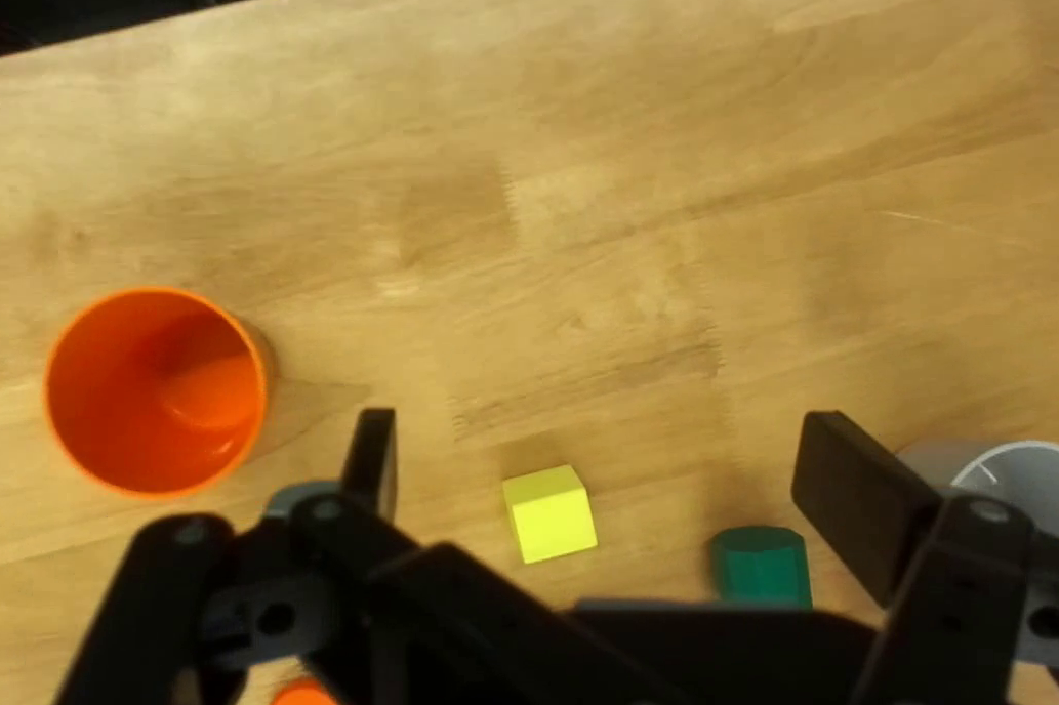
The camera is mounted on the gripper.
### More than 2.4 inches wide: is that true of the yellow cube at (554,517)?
nope

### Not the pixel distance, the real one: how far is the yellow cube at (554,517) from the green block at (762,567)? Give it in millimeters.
About 94 millimeters, straight-line.

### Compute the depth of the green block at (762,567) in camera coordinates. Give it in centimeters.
I'd say 33.2 centimeters.

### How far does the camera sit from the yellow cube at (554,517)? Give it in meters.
That's 0.332 meters.

